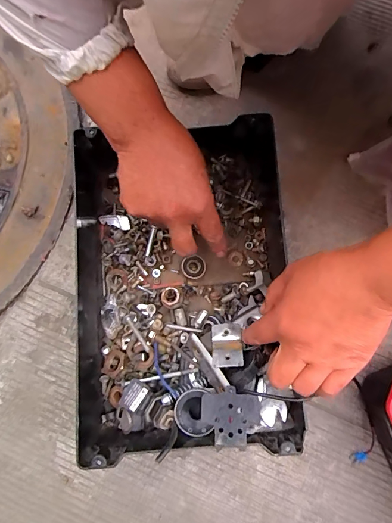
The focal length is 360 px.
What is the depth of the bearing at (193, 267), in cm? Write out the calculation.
Endpoints: (180, 267), (206, 267)
Physical span ~ 3.1 cm
Span in pixels = 206 - 180 = 26 px
Depth = focal length * physical span / span in pixels = 360 * 3.1 / 26 = 42.9 cm
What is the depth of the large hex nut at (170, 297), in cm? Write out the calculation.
Endpoints: (170, 287), (170, 308)
Physical span ~ 2.5 cm
Span in pixels = 308 - 287 = 21 px
Depth = focal length * physical span / span in pixels = 360 * 2.5 / 21 = 42.9 cm
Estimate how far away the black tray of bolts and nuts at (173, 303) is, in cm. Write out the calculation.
Endpoints: (191, 129), (189, 446)
Physical span ~ 34.7 cm
Span in pixels = sqrt((191 - 189)**2 + (446 - 129)**2) = 317 px
Depth = focal length * physical span / span in pixels = 360 * 34.7 / 317 = 39.4 cm
